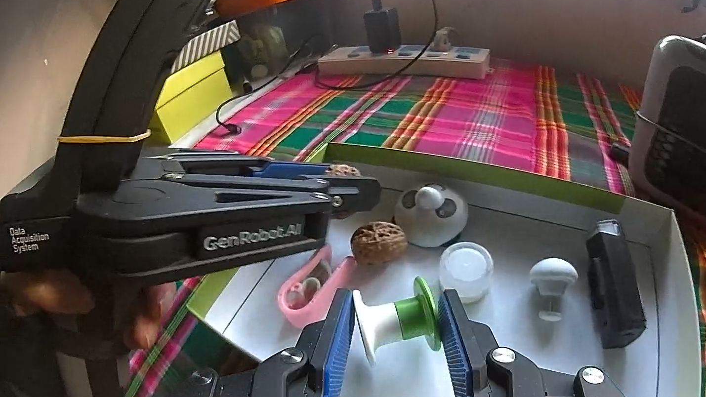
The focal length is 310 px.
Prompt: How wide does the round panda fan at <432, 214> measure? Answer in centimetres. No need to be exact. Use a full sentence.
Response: The round panda fan at <432, 214> is approximately 4 cm in width.

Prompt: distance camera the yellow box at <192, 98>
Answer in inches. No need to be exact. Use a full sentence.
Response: The distance between the lens and the yellow box at <192, 98> is 14 in.

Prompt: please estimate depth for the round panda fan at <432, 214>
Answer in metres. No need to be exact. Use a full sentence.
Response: The z-distance from the camera to the round panda fan at <432, 214> is 0.17 m.

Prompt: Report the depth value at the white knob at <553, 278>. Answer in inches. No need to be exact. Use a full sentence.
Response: The distance from the camera to the white knob at <553, 278> is 5 in.

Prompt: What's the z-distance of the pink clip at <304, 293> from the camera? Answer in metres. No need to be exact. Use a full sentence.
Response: The depth of the pink clip at <304, 293> is 0.15 m.

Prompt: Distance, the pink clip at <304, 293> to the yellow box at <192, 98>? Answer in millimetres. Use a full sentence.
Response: The distance from the pink clip at <304, 293> to the yellow box at <192, 98> is 410 mm.

